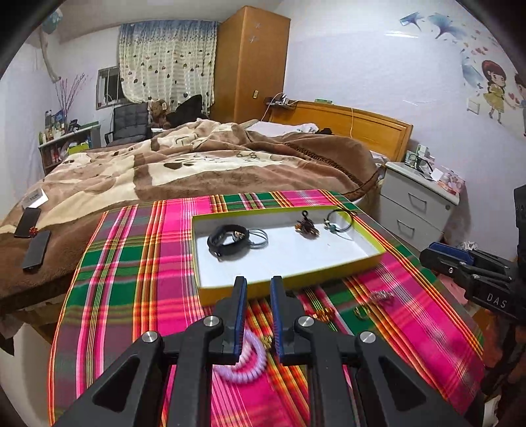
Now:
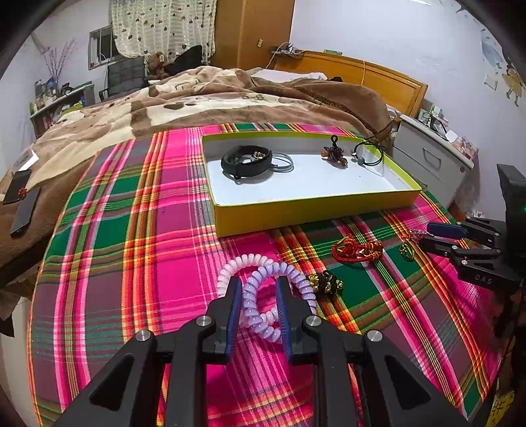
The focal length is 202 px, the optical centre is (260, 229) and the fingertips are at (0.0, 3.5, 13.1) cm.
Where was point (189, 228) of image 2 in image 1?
[181, 297]
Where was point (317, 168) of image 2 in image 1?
[290, 241]
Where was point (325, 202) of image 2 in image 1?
[290, 280]
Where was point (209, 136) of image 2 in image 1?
[199, 215]
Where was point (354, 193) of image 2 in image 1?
[316, 270]
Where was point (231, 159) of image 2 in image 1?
[215, 239]
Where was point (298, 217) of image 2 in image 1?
[265, 291]
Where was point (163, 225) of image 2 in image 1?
[162, 294]
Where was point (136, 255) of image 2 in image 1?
[143, 314]
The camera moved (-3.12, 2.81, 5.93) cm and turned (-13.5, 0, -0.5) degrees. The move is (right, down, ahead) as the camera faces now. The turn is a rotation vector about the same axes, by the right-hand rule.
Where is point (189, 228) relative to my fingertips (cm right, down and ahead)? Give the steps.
In image 1: (181, 297)
Lens distortion: too large to triangulate
Depth ~ 17.0 cm
Right of the camera ~ -6.3 cm
Down from the camera ~ -0.1 cm
From the fingertips = (right, down, depth) - fingertips = (-6.3, -0.1, 17.0) - (0.0, 3.5, 13.1) = (-6.3, -3.6, 3.9) cm
Between the fingers? no
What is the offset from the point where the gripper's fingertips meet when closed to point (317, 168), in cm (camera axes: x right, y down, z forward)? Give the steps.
In image 1: (290, 241)
Lens distortion: too large to triangulate
Depth ~ 26.2 cm
Right of the camera ~ 7.8 cm
Down from the camera ~ -8.4 cm
From the fingertips = (right, down, depth) - fingertips = (7.8, -8.4, 26.2) - (0.0, 3.5, 13.1) = (7.8, -11.9, 13.1) cm
Between the fingers? no
